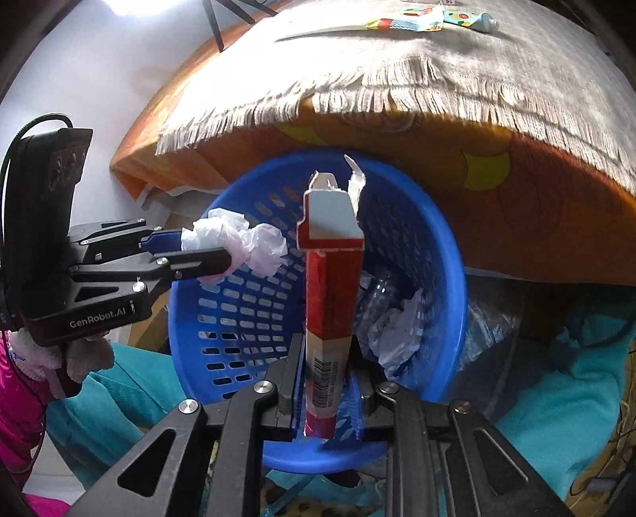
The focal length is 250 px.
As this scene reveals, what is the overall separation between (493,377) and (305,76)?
43.5 centimetres

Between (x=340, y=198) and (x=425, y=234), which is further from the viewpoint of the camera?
(x=425, y=234)

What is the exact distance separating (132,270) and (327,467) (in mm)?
164

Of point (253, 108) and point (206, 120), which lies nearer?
point (253, 108)

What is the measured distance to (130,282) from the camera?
0.328 feet

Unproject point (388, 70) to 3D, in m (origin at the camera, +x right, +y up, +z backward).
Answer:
(0.043, 0.128, -0.108)

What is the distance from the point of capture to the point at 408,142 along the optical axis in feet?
0.41

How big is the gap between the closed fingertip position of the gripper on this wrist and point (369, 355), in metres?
0.20

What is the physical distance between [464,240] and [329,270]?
0.19 metres

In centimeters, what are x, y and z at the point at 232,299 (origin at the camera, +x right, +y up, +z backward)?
(-10.6, -2.8, -28.4)

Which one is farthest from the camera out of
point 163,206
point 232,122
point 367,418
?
point 163,206

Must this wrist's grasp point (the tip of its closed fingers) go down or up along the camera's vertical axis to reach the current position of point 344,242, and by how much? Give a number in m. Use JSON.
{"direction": "up", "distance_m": 0.046}

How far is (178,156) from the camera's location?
25.2cm

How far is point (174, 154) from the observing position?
0.24 m

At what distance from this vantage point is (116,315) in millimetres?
84

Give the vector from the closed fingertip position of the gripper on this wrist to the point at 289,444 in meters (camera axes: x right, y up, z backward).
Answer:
(-0.026, -0.099, -0.035)

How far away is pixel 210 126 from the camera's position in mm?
179

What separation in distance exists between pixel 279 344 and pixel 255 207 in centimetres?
20.1

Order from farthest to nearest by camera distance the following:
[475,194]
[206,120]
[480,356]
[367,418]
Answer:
[480,356] → [206,120] → [475,194] → [367,418]

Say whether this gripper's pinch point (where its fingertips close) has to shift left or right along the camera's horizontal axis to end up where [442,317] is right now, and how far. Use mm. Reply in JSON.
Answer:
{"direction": "right", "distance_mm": 72}

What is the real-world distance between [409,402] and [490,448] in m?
0.03

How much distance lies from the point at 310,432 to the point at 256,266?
0.12 m

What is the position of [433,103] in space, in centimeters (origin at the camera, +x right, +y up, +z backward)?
(6.1, 9.3, -9.7)

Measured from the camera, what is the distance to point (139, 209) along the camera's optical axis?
2.089ft

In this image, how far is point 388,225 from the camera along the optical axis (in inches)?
8.94

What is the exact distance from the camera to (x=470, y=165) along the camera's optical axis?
0.12 metres
